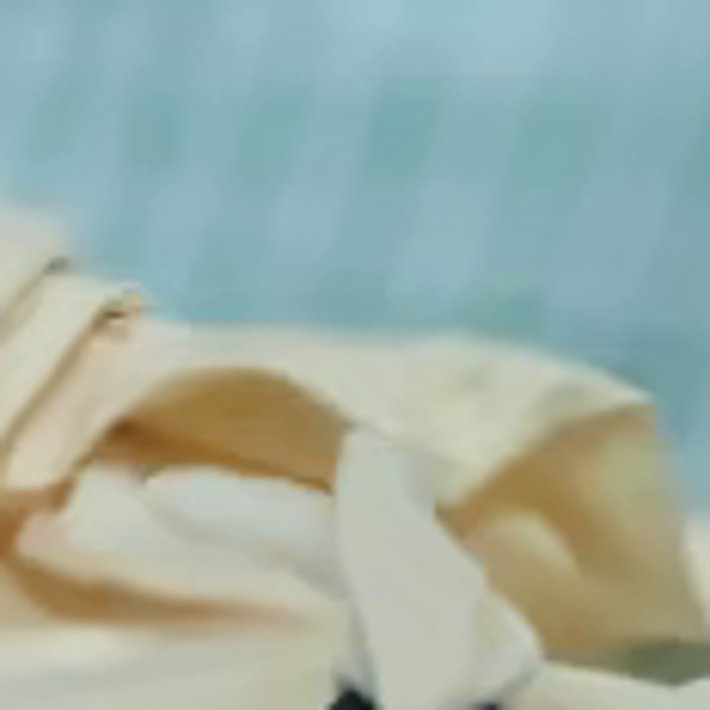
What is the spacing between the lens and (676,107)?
0.49 m

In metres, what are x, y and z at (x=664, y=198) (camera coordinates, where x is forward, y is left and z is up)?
(0.492, -0.108, 0.055)

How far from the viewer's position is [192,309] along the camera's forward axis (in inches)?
24.52

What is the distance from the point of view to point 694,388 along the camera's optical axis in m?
0.48

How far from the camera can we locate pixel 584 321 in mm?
506

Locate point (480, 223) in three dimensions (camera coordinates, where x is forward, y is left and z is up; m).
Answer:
(0.538, -0.048, 0.050)

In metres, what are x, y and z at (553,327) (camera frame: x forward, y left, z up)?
(0.513, -0.073, 0.010)

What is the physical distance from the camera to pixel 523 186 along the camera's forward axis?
52.8 cm

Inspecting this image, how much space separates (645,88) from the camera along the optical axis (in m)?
0.50

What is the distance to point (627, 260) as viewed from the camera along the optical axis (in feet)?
1.63

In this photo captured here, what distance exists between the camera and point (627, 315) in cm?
49.6

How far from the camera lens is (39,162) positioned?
0.71 metres
